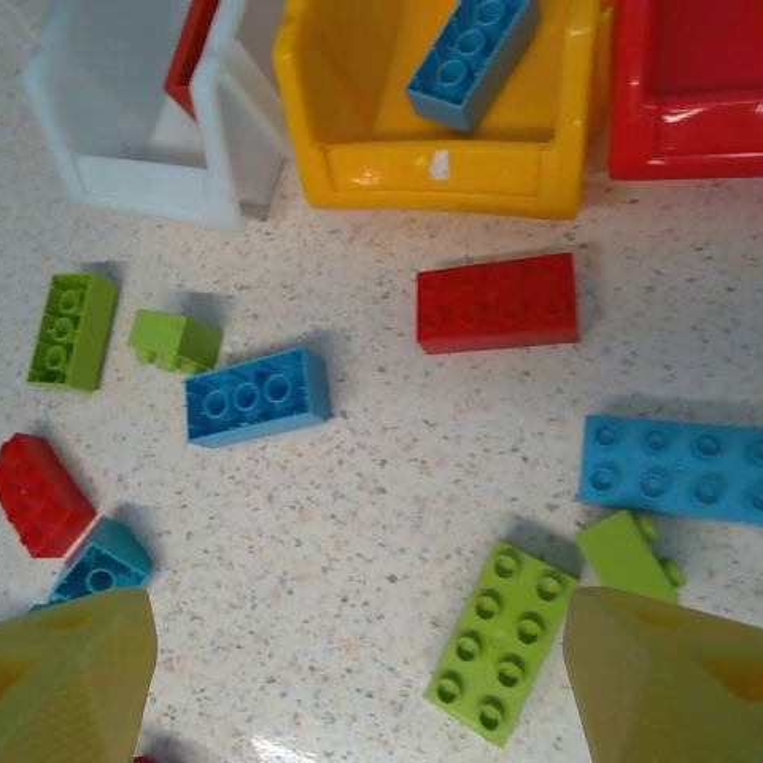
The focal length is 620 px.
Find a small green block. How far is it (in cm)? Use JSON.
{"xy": [167, 340], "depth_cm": 29.2}
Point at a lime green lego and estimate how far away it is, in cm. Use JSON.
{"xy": [507, 628], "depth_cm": 21.9}
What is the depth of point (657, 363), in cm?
23.8
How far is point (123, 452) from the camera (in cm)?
32.7
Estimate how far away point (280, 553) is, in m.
0.28
